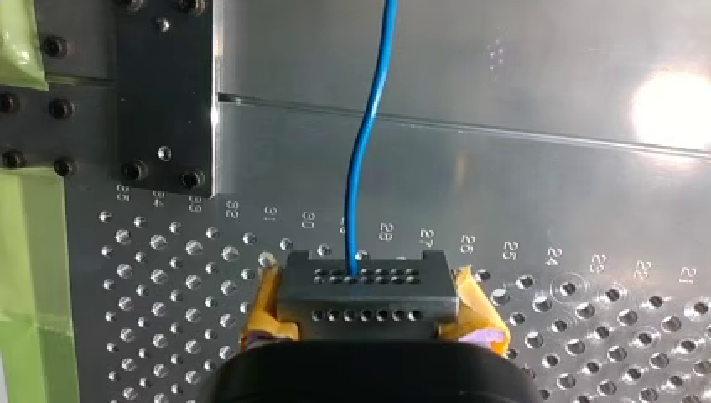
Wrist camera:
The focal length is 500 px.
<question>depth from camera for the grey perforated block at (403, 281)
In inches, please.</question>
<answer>4.4 inches.</answer>
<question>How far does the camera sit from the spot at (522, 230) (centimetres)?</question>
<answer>23.9 centimetres from the camera.</answer>
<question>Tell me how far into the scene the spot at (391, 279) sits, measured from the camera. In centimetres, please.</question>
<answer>11.3 centimetres from the camera.</answer>
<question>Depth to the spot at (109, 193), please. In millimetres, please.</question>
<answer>268 millimetres from the camera.</answer>
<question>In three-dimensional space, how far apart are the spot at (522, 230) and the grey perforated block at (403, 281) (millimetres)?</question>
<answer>Close to 143 millimetres.</answer>
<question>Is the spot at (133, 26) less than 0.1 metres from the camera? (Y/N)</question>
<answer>N</answer>
